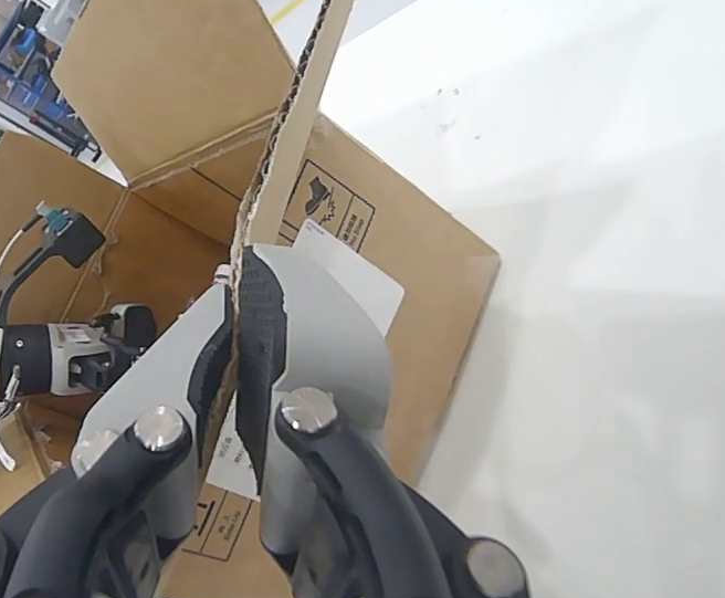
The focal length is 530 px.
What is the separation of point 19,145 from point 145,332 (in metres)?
0.190

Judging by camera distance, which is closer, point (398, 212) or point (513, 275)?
point (398, 212)

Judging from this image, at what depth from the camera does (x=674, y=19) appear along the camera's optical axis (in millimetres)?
327

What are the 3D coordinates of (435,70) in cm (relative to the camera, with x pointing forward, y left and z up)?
(47.5, -6.2, 19.8)

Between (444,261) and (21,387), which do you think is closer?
(444,261)

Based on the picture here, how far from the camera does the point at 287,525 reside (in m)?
0.086

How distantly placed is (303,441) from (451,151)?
368 mm

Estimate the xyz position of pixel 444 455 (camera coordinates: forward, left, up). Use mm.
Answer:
(310, -43, -87)

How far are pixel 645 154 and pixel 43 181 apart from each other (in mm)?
422

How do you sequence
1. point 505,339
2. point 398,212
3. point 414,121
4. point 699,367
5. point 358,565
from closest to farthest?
point 358,565
point 699,367
point 398,212
point 505,339
point 414,121

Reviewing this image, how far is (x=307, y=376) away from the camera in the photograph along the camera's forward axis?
0.092m

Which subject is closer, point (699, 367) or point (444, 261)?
point (699, 367)

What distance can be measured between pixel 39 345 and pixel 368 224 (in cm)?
26.6

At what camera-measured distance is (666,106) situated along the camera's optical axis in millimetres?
309

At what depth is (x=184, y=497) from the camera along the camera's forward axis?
8.2 cm

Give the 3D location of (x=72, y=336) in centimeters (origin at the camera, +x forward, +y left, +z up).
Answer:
(37.8, 22.5, -3.0)

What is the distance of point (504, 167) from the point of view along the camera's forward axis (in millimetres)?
375

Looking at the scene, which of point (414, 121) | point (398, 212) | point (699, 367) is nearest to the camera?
point (699, 367)

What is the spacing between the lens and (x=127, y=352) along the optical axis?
0.385m

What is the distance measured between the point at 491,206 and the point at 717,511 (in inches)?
8.17

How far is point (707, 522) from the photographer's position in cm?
22.3

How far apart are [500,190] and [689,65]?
0.383 ft

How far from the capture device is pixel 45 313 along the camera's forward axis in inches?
15.82
